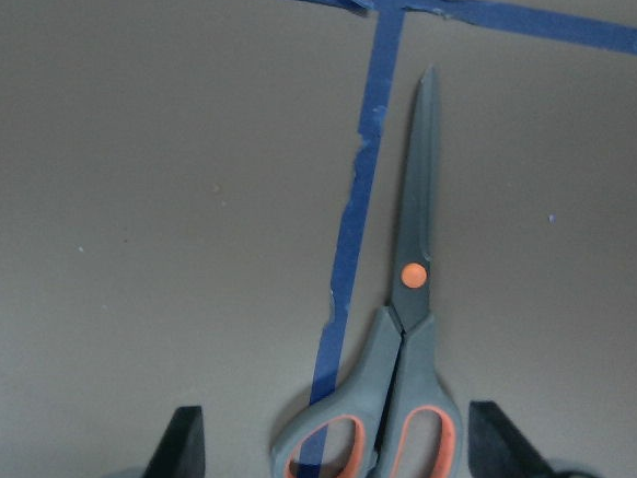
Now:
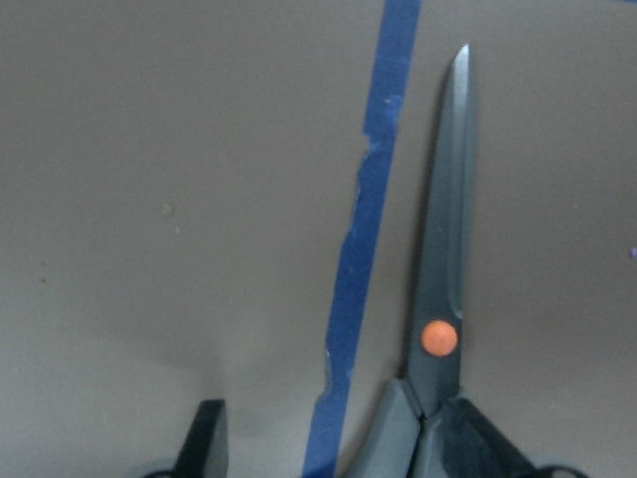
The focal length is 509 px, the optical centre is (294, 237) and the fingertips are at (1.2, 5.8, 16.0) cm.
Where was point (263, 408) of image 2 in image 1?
[284, 333]
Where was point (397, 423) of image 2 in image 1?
[384, 338]
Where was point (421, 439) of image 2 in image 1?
[402, 348]
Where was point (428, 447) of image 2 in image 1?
[407, 354]
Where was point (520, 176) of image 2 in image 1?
[470, 162]
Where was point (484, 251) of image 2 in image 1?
[445, 214]
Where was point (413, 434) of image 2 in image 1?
[396, 345]
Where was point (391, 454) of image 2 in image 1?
[379, 362]
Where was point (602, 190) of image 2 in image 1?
[528, 173]
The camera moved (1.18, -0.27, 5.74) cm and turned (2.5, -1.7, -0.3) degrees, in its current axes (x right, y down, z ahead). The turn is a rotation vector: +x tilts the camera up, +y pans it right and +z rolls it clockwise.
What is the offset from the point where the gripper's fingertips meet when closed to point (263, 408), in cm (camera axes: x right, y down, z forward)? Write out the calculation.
Same point in image 1: (284, 333)
Lens distortion: small
Corrected for the turn = (284, 333) rotated by (-2.5, 1.7, 0.3) degrees = (299, 356)
Shift in y = 356 - 408 = -52 px
Pixels from centre = 356 - 237 = 119 px
Depth = (focal length · move down - pixels from centre · move ahead) / shift = (509 · (-0.27) - 119 · 5.74) / (-52) = (-137.43 - 683.06) / (-52) = -820.49 / (-52) = 15.8 cm
Right of the camera = (x - centre x) · depth / focal length = (263 - 294) · 15.8 / 509 = -1.0 cm
Down from the camera = (y - centre y) · depth / focal length = (408 - 237) · 15.8 / 509 = 5.3 cm
Offset = (right, down, depth) - fingertips = (-1.0, 5.3, 15.8) - (1.2, 5.8, 16.0) = (-2.2, -0.5, -0.2) cm
If I closed now, would that point be between the fingertips? maybe
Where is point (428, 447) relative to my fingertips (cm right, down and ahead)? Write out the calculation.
Same point in image 1: (407, 354)
Lens distortion: small
Corrected for the turn = (407, 354) rotated by (-2.5, 1.7, 0.3) degrees = (424, 379)
Shift in y = 379 - 447 = -68 px
Pixels from centre = 379 - 237 = 142 px
Depth = (focal length · move down - pixels from centre · move ahead) / shift = (509 · (-0.27) - 142 · 5.74) / (-68) = (-137.43 - 815.08) / (-68) = -952.51 / (-68) = 14.0 cm
Right of the camera = (x - centre x) · depth / focal length = (428 - 294) · 14.0 / 509 = 3.7 cm
Down from the camera = (y - centre y) · depth / focal length = (447 - 237) · 14.0 / 509 = 5.8 cm
Offset = (right, down, depth) - fingertips = (3.7, 5.8, 14.0) - (1.2, 5.8, 16.0) = (2.5, 0.0, -2.0) cm
If I closed now, would that point be between the fingertips? maybe
